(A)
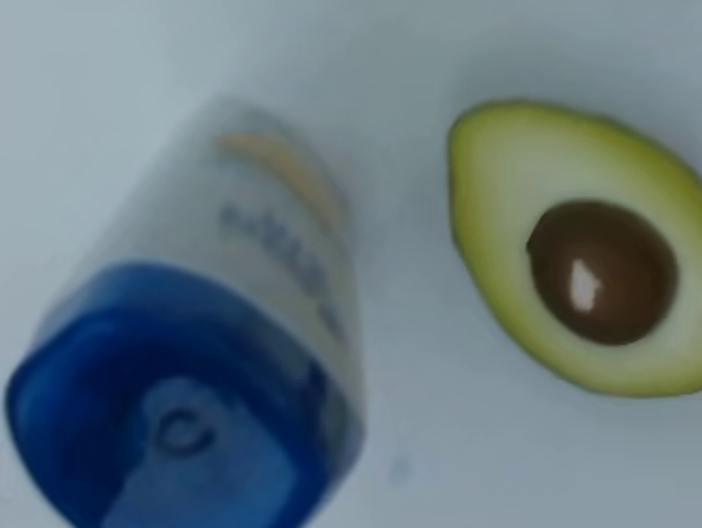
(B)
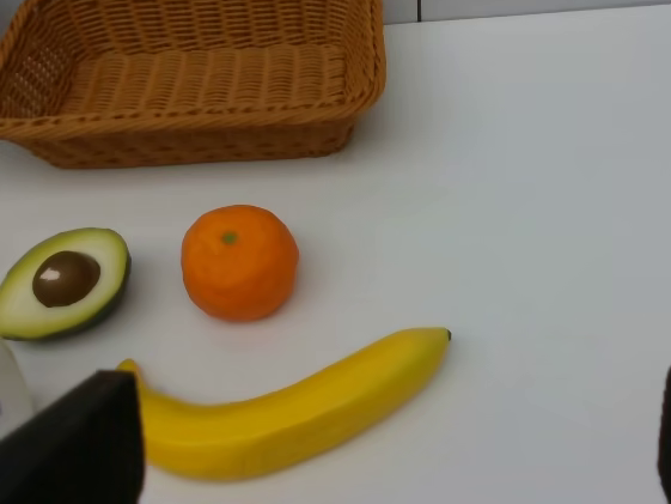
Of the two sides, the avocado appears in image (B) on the left.
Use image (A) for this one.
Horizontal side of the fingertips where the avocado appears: right
